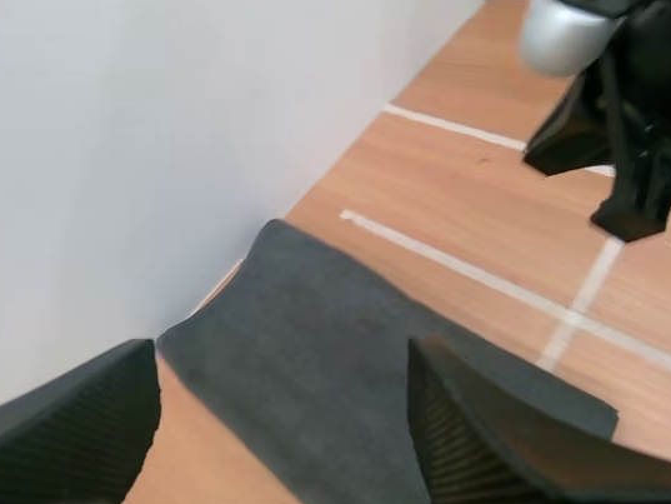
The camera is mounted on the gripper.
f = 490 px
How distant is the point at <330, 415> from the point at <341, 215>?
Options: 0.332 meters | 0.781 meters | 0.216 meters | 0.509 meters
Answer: 0.216 meters
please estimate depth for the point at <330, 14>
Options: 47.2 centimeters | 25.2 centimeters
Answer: 47.2 centimeters
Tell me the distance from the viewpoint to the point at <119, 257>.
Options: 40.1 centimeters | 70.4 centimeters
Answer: 40.1 centimeters
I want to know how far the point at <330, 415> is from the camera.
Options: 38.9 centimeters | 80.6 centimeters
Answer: 38.9 centimeters
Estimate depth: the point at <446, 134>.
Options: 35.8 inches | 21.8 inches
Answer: 21.8 inches
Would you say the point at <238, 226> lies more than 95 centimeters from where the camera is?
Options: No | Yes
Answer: No
